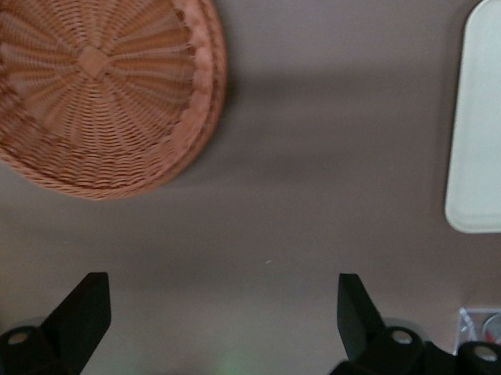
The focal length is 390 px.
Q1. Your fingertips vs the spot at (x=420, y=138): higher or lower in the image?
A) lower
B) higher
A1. A) lower

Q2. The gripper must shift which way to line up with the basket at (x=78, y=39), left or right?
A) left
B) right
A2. A) left

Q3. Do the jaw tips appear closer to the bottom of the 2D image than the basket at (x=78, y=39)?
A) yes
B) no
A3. A) yes

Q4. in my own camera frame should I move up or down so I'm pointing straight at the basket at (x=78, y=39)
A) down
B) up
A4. B) up

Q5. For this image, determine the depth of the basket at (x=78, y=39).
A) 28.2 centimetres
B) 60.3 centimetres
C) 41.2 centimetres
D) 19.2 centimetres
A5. C) 41.2 centimetres

